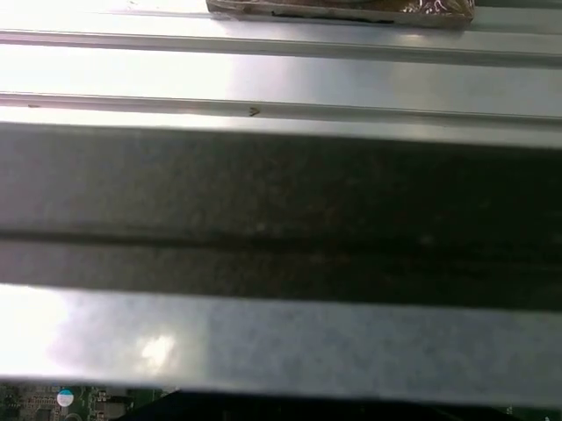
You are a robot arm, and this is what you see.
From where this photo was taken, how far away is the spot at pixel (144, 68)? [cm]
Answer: 21
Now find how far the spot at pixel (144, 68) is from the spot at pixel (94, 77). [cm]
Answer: 3
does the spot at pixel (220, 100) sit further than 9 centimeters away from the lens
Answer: Yep.
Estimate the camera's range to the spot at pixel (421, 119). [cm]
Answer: 21
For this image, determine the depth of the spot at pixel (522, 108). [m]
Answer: 0.21
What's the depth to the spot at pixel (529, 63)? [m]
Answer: 0.21
